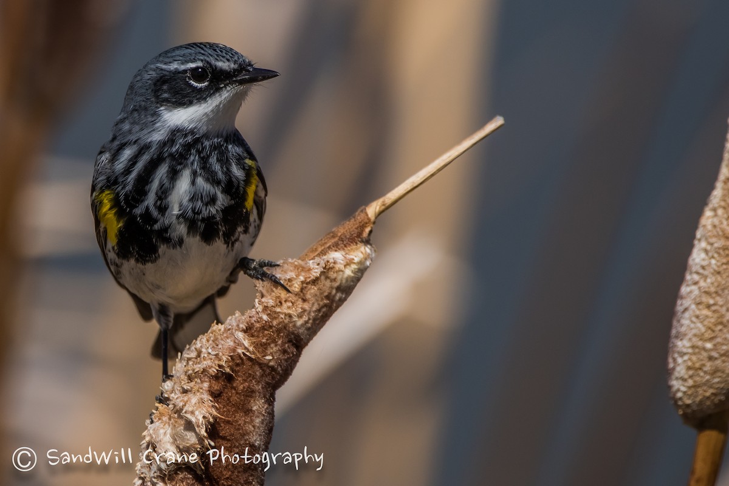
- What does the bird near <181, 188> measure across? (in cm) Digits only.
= 4.7
